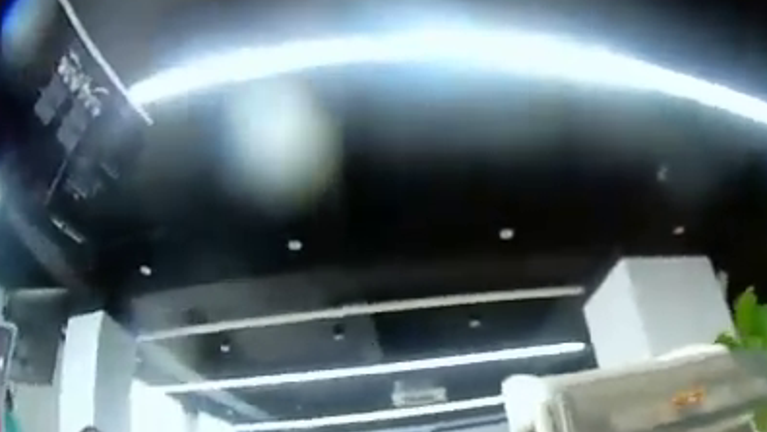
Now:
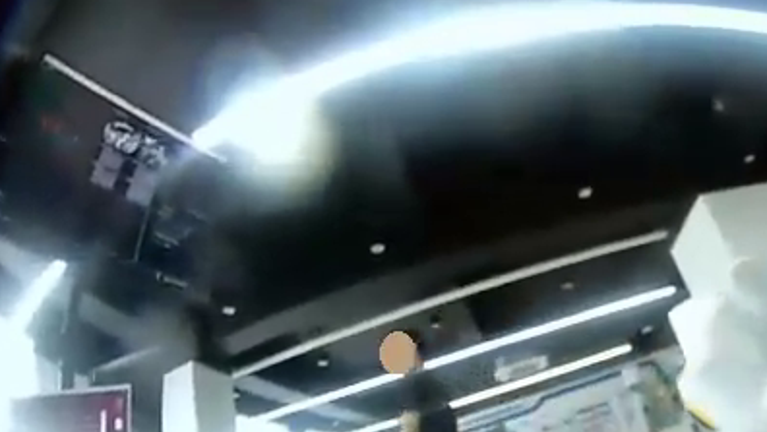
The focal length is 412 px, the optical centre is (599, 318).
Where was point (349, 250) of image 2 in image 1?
[270, 240]
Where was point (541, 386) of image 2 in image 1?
[435, 418]
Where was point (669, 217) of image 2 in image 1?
[587, 274]
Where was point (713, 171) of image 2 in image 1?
[642, 236]
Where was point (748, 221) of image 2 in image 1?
[666, 291]
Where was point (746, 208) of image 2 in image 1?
[667, 278]
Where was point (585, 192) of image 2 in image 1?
[507, 234]
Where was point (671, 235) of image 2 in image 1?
[586, 292]
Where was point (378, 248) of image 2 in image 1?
[296, 245]
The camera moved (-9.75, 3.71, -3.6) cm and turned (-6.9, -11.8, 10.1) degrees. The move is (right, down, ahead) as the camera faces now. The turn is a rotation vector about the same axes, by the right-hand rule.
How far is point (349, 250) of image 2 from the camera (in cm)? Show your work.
Same point in image 1: (270, 240)
Lens distortion: too large to triangulate
Depth by eye ≈ 269.2 cm
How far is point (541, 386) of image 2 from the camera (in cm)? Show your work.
Same point in image 1: (435, 418)
Lens distortion: too large to triangulate
Depth by eye ≈ 544.2 cm
